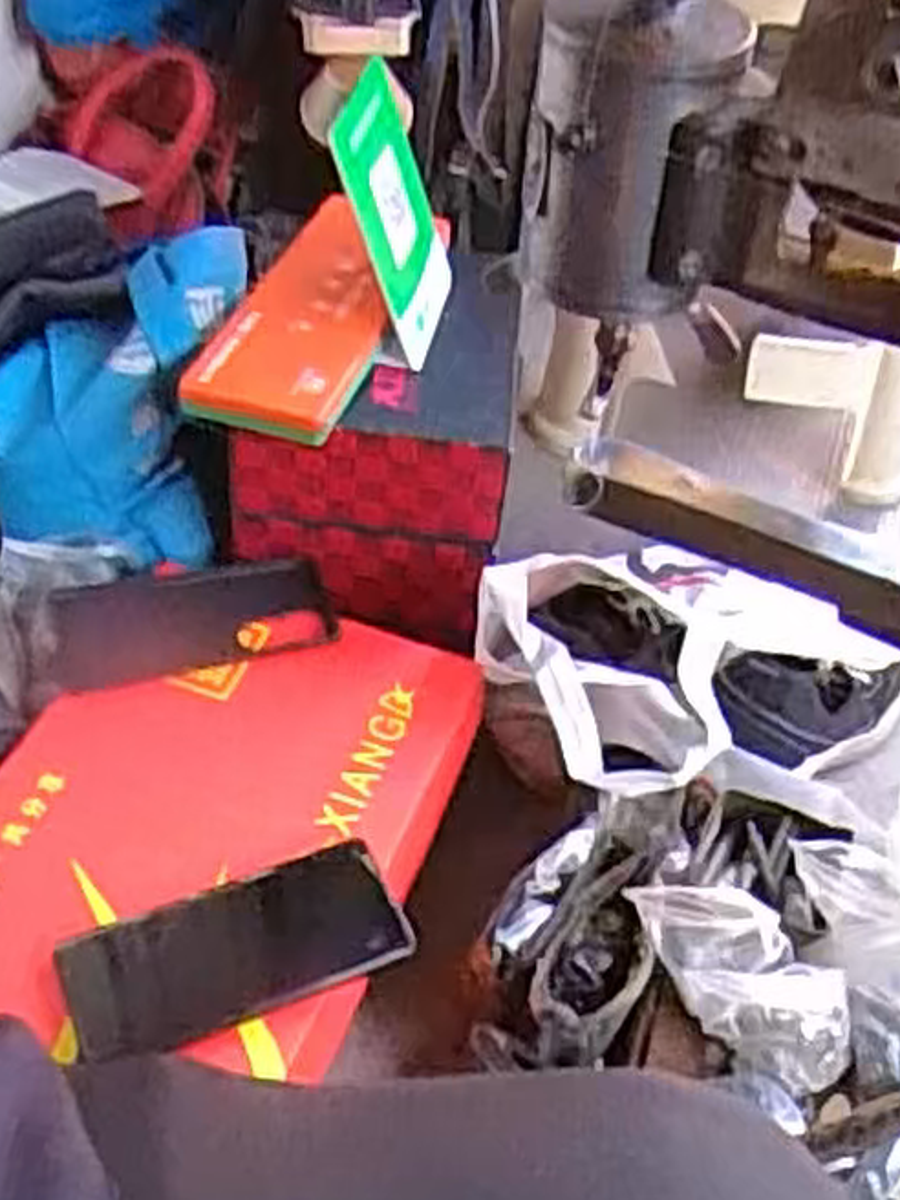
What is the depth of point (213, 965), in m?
0.681
